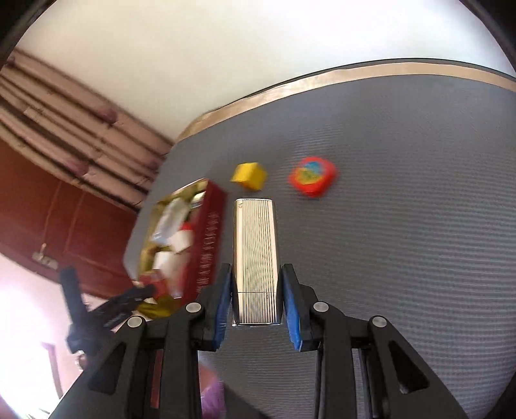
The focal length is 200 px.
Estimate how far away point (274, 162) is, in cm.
28.4
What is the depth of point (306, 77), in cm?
32.2
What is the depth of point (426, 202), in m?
0.135
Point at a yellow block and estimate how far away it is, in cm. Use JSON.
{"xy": [250, 175], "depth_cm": 26.8}
